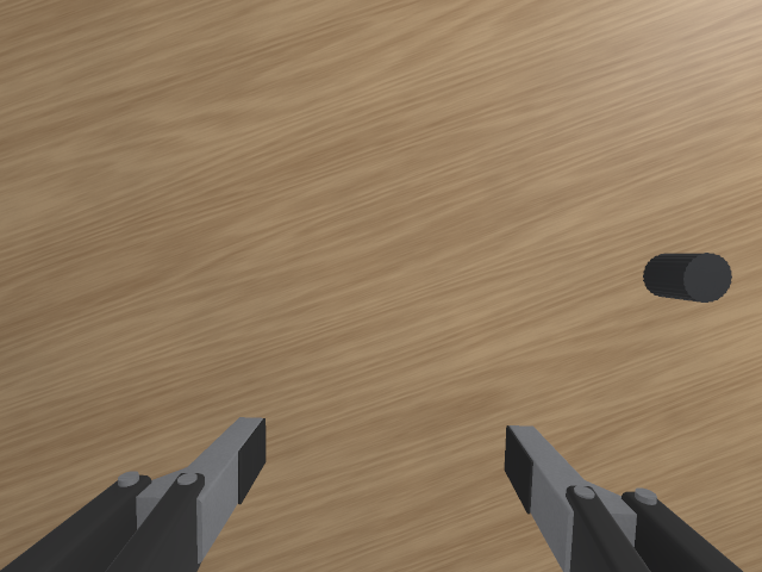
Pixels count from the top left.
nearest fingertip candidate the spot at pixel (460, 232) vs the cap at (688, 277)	The spot at pixel (460, 232)
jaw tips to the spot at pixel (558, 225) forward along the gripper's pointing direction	2.9 centimeters
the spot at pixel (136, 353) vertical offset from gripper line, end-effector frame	2.8 centimeters up
